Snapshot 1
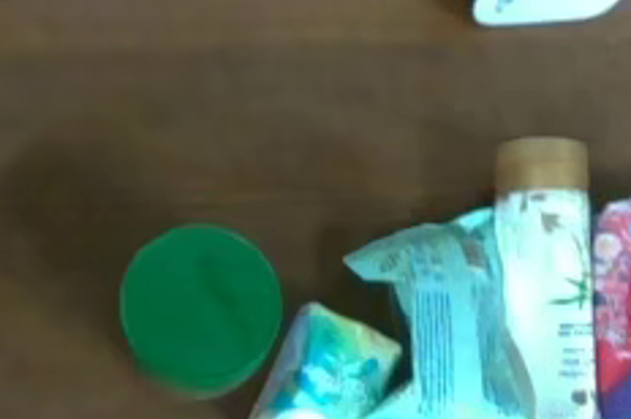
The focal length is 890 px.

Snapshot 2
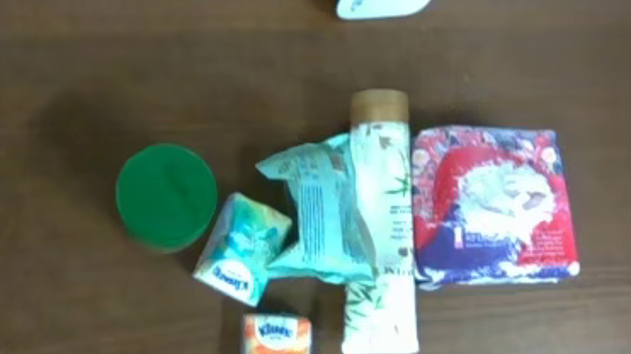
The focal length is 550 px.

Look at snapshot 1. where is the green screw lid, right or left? left
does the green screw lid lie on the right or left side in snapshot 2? left
